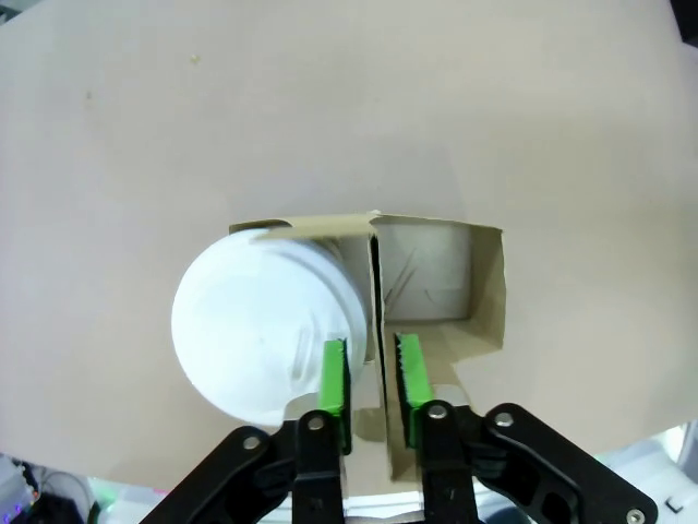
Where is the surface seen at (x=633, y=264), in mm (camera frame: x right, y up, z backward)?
(286, 3, -327)

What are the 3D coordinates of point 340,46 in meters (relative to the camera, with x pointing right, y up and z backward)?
(-0.007, 0.197, -0.315)

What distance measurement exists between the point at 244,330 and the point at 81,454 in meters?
0.411

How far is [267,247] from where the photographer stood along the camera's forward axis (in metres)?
0.158

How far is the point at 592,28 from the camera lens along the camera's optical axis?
30.0 cm

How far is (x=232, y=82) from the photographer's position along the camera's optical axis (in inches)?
12.65

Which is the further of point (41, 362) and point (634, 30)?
point (41, 362)

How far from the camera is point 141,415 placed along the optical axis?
360 millimetres

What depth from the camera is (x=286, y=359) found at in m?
0.163

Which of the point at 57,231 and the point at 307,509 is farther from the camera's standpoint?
the point at 57,231

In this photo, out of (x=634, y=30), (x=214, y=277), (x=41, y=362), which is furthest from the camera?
(x=41, y=362)

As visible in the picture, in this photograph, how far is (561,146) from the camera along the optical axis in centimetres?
31.8

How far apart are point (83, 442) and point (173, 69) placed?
43.2cm

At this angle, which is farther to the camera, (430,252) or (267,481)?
(430,252)

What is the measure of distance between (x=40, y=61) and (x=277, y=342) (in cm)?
46.7

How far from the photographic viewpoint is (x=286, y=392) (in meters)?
0.164

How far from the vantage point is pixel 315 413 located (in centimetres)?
10.8

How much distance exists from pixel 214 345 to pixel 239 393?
0.080 ft

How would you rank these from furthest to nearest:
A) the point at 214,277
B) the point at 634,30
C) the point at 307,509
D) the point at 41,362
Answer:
the point at 41,362
the point at 634,30
the point at 214,277
the point at 307,509

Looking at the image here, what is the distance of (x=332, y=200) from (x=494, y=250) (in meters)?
0.144

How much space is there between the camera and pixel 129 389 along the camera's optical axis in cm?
35.7

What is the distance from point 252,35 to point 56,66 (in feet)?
0.815

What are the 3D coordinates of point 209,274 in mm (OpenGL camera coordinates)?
(-59, -3, -160)
